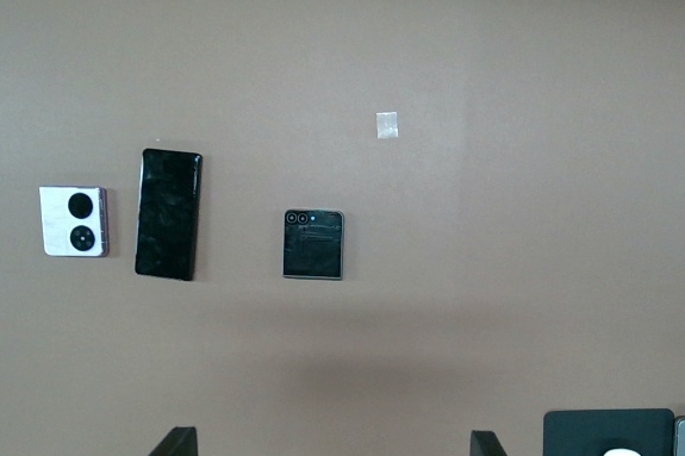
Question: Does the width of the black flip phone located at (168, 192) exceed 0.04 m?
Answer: yes

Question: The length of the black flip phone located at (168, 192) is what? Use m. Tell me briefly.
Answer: Roughly 0.153 m at its longest.

